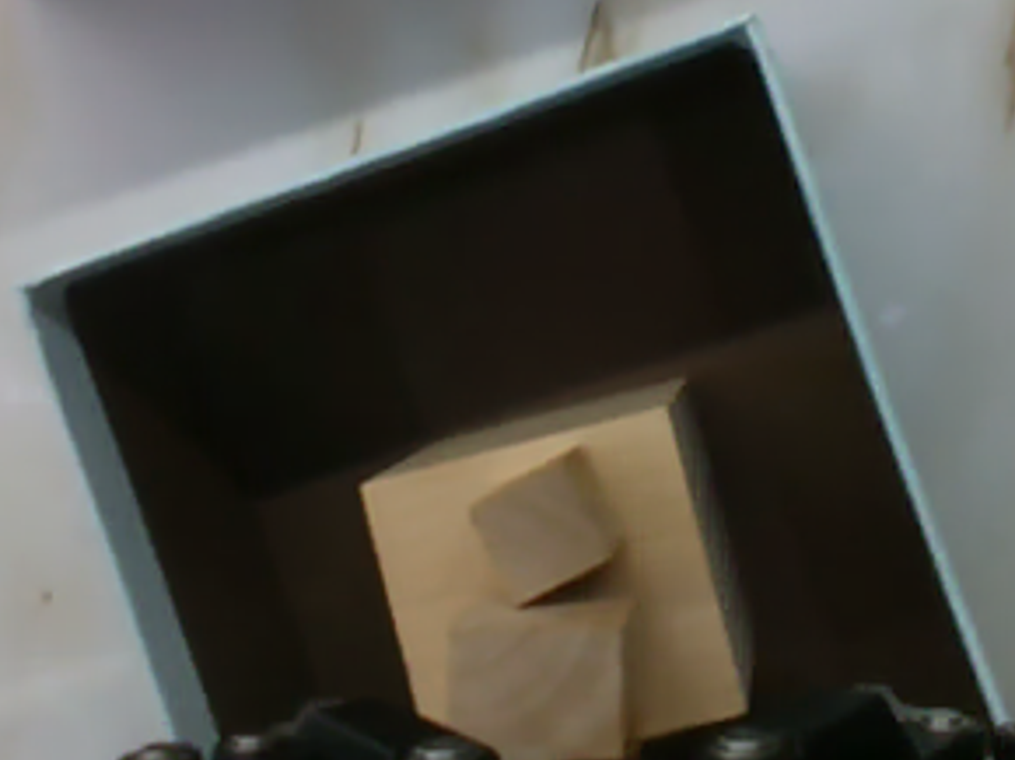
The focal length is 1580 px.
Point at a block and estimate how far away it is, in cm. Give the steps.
Pixel: (540, 586)
Edge pixels: (488, 557), (604, 499)
Size in pixels = sqrt((604 - 488)**2 + (557 - 499)**2) = 130 px
Real size ~ 2.3 cm
Depth = focal length * real size / size in pixels = 1580 * 2.3 / 130 = 28.0 cm
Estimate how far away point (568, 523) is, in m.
0.277
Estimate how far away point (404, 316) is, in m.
0.352
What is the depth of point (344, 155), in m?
0.354
